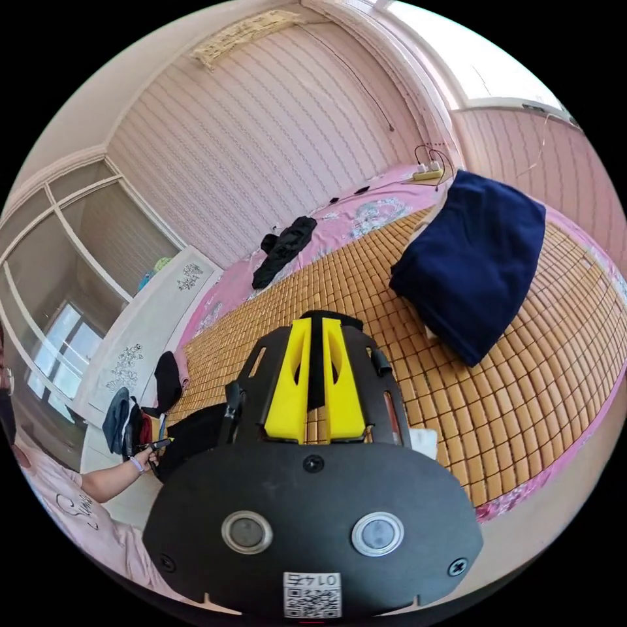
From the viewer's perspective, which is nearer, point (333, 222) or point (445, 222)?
point (445, 222)

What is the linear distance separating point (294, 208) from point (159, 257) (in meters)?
1.609

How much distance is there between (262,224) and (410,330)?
174.4 centimetres

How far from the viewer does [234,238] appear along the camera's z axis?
170.4 cm

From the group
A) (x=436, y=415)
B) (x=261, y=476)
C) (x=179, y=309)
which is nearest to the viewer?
(x=261, y=476)

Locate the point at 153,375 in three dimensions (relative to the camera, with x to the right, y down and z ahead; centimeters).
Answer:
(-112.1, 38.4, 95.4)

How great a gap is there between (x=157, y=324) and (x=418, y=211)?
177.5 centimetres

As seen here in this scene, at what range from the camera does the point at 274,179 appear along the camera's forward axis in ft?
4.321

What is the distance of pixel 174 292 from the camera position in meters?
1.341

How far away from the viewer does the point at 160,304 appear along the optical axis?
1.195 m

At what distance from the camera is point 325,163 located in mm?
1225

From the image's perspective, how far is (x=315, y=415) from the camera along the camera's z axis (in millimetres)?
334

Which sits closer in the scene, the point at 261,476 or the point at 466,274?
the point at 261,476

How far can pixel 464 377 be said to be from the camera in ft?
0.726

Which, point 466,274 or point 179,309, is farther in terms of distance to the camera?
point 179,309

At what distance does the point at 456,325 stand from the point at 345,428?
0.836 ft

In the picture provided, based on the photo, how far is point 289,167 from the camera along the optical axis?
124.7 cm

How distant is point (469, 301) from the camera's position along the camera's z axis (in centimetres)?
20.6

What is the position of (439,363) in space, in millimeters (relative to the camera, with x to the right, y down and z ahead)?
(214, 73, 260)

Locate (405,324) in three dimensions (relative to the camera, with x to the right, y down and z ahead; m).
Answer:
(0.189, 0.009, 0.346)

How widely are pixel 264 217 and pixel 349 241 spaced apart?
1.245 metres

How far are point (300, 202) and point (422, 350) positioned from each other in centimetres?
166.3

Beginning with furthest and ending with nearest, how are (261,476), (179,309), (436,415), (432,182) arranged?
(179,309) > (432,182) > (436,415) > (261,476)
